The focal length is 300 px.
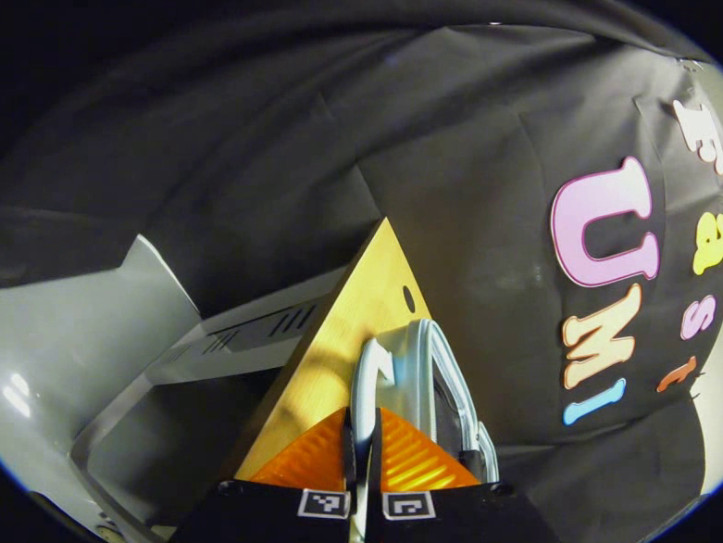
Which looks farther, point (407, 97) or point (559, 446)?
point (559, 446)

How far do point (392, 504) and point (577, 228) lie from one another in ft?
2.259

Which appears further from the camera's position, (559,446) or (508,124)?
(559,446)

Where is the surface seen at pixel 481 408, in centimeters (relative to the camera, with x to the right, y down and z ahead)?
(39.1, 49.8, 80.9)

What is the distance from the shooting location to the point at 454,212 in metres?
0.597

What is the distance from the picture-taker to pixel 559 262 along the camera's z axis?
56.9 cm

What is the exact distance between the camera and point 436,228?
0.623 m

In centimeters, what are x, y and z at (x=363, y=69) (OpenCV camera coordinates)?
(0.1, -44.2, 44.7)

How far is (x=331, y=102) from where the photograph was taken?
49.6cm

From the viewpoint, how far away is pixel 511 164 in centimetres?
51.9

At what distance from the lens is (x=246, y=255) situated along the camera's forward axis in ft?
2.315

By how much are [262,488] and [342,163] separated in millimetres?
612

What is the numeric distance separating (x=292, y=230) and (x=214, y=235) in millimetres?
214

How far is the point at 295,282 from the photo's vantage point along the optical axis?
0.735 metres

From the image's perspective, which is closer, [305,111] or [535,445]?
[305,111]

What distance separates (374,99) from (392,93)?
1.56 inches

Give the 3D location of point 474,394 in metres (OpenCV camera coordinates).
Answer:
(0.348, 0.425, 0.791)

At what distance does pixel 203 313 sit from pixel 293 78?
0.782 metres

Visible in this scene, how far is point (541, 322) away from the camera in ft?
2.098

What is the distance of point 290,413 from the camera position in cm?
15.3

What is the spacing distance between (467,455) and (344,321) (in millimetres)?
243
